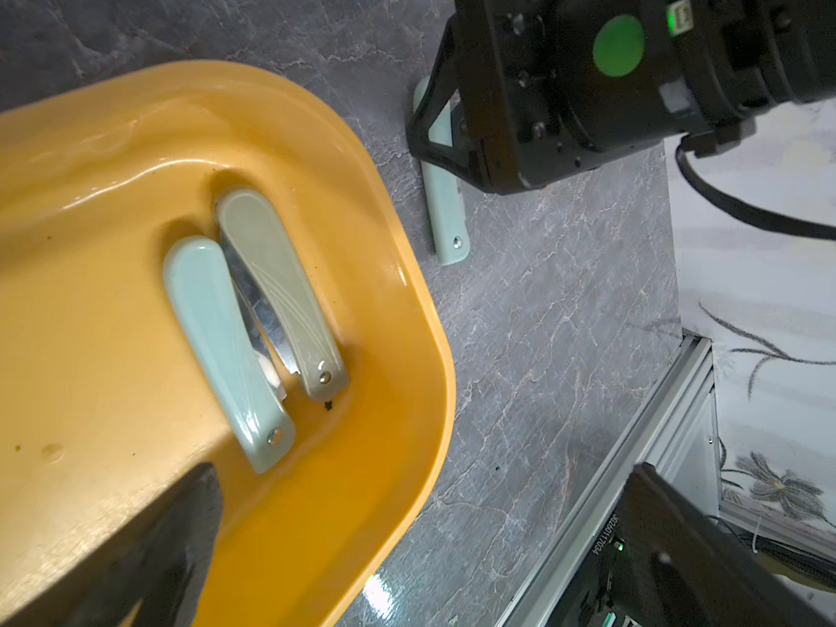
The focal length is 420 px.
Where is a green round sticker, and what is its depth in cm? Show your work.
Position in the image: (617, 49)
Edge pixels: (593, 45), (643, 45)
Size in the image = 643 - 593 = 50 px
Actual size ≈ 1.3 cm
Distance from the camera = focal length · actual size / size in the image = 420 · 1.3 / 50 = 10.9 cm
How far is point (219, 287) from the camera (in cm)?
16.1
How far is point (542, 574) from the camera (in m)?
0.341
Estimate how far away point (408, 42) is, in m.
0.224
